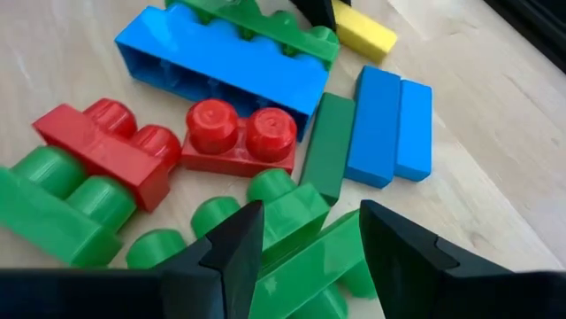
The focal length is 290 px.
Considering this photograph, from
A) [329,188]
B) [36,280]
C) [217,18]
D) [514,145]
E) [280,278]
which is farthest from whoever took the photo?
[514,145]

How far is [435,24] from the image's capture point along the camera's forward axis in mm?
275

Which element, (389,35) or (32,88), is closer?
(32,88)

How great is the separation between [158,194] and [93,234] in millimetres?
36

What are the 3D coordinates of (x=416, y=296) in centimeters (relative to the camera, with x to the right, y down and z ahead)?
(3.1, 3.2, 6.8)

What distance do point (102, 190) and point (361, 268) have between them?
129 mm

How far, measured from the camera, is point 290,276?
12.6cm

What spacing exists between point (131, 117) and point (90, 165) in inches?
1.40

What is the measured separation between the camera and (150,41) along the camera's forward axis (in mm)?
173

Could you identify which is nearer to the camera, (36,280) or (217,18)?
(36,280)

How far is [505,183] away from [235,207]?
188mm

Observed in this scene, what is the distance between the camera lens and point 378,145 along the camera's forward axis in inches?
7.19

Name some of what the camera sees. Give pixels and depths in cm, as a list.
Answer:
- green brick (295, 252): 13.5 cm

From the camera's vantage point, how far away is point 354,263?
13.3 cm

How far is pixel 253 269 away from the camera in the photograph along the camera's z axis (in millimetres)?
87

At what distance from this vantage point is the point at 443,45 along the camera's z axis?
262 mm

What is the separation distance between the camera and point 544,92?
251mm

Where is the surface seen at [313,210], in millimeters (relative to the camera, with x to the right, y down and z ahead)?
(13, 23, 139)
